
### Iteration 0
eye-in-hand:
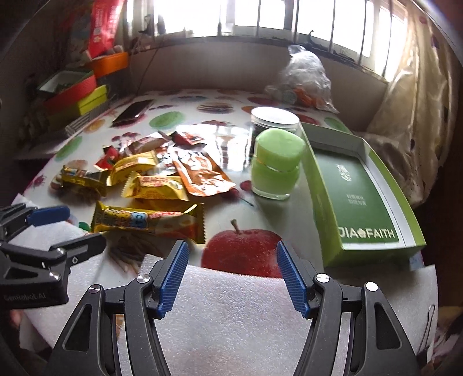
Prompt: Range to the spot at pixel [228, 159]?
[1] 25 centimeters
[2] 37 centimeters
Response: 1

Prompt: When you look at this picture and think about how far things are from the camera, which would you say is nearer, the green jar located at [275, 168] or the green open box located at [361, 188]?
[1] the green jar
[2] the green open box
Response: 1

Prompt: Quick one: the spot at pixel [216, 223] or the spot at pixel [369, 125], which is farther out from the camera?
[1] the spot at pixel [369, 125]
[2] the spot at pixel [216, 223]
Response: 1

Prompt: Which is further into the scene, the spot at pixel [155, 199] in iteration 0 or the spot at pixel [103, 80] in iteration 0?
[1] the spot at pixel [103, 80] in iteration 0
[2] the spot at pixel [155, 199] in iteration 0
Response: 1

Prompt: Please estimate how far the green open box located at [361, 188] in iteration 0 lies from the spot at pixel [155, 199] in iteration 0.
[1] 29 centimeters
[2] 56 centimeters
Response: 1


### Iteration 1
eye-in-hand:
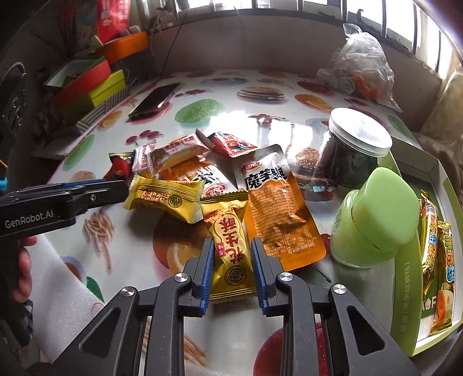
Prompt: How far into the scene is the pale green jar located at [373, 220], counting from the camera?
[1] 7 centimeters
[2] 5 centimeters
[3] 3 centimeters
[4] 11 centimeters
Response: 1

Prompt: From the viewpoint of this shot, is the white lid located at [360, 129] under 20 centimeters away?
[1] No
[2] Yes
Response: 2


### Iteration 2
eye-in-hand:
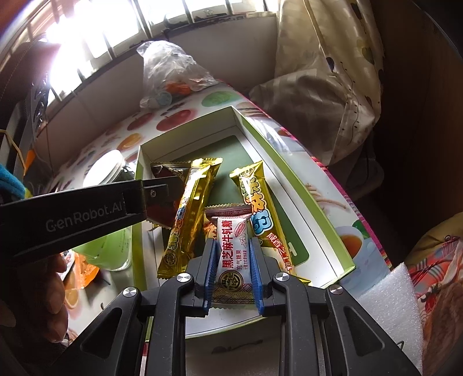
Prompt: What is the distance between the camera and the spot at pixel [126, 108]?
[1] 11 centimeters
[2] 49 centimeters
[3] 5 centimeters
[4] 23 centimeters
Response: 2

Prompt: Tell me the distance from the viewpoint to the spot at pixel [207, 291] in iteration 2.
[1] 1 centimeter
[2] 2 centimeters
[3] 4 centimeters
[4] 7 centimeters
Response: 4

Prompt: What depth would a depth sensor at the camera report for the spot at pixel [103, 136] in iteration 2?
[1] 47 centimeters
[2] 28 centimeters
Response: 1

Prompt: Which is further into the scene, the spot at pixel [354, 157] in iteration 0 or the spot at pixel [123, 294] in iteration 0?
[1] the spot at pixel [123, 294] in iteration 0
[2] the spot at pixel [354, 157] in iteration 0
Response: 2

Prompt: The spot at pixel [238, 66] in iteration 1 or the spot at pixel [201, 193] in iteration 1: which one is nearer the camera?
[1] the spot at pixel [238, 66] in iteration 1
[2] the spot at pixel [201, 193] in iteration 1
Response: 2

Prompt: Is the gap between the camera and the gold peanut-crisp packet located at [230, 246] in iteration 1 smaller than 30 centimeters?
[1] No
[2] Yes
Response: 2

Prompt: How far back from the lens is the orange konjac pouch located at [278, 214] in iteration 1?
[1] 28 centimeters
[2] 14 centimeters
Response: 2

